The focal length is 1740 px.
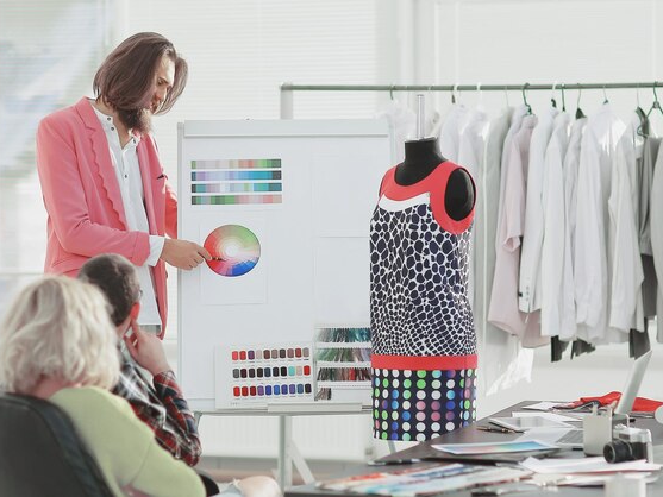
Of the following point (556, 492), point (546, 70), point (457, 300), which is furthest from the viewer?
point (546, 70)

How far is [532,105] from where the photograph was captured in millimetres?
7646

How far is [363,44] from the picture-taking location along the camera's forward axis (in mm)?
7899

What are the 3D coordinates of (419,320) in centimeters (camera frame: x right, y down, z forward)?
(22, 18, 443)

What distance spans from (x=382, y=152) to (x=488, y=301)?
40.5 inches

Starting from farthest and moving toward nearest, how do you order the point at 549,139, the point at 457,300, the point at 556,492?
the point at 549,139 > the point at 457,300 > the point at 556,492

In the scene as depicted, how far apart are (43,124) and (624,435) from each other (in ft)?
8.28

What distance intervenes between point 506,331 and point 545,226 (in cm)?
45

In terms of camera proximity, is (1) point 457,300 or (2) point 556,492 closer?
(2) point 556,492

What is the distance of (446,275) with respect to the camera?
4435 mm

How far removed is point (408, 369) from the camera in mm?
4481

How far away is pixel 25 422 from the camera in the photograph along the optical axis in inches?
115

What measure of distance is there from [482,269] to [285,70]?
199cm

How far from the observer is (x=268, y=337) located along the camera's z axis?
17.8 ft

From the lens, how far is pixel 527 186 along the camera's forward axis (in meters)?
6.32

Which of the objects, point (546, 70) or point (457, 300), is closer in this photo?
point (457, 300)

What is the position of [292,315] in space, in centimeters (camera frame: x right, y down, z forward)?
(-12, 21, 543)

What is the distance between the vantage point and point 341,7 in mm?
7898

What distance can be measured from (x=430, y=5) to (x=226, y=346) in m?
2.89

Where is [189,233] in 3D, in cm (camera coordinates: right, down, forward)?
(-44, -5, 546)

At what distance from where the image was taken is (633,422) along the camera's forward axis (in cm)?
412

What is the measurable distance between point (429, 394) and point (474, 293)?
2.01 meters

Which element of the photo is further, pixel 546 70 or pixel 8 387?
pixel 546 70
